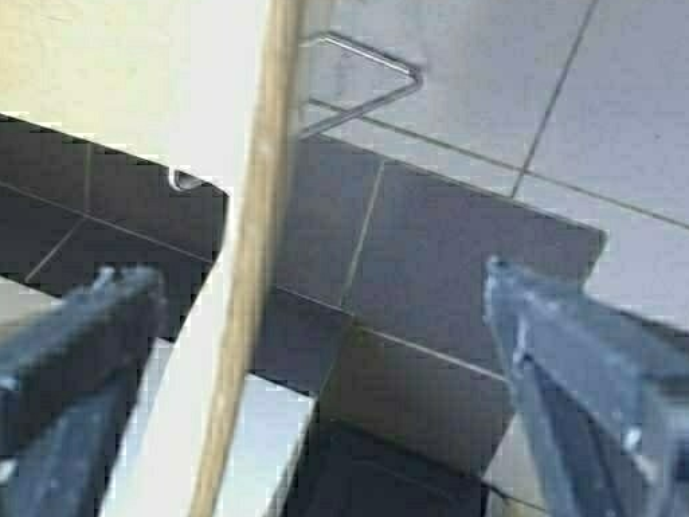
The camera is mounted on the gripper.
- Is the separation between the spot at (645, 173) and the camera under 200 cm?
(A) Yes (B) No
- A
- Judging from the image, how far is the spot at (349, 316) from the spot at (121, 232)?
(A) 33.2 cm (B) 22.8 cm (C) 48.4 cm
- A
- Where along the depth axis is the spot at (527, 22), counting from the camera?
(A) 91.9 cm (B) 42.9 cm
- A
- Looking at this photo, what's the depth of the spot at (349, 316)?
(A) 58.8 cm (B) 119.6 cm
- B
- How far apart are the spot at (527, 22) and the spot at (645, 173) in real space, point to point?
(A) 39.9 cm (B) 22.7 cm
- B
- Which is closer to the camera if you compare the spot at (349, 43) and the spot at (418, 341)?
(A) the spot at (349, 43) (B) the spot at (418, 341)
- A
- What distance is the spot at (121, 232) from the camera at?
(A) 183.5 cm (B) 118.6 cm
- B
